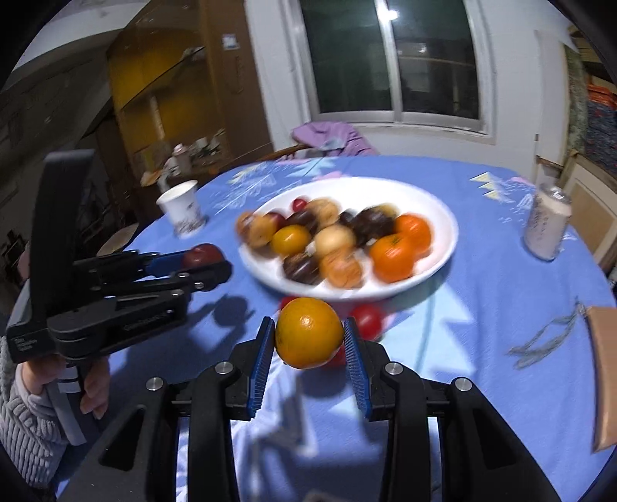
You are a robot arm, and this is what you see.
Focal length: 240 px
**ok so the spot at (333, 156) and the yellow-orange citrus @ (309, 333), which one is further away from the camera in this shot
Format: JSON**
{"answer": "spot at (333, 156)"}

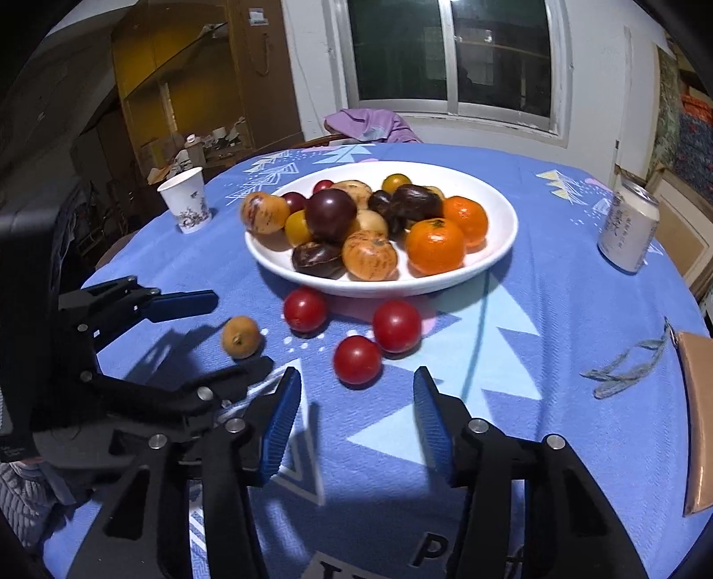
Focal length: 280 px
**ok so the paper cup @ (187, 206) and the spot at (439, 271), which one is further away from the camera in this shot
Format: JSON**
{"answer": "paper cup @ (187, 206)"}

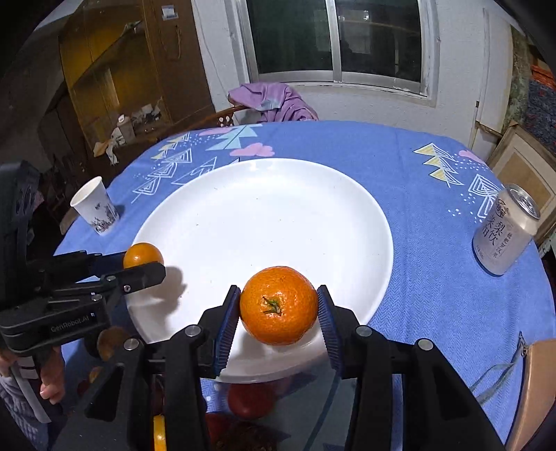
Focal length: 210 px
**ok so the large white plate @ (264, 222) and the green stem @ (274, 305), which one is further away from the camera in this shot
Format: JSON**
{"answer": "large white plate"}

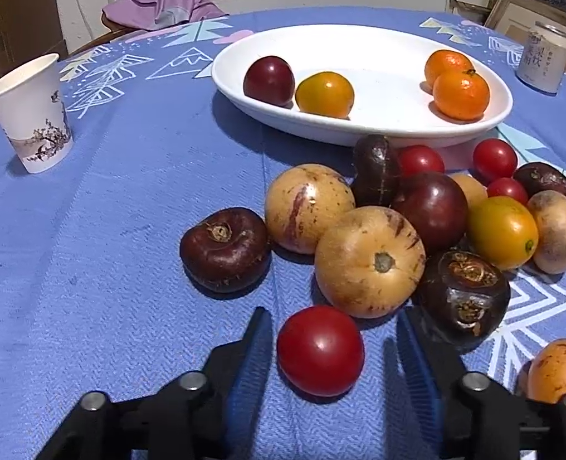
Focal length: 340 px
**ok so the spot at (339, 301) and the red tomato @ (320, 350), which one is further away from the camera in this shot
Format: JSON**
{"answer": "spot at (339, 301)"}

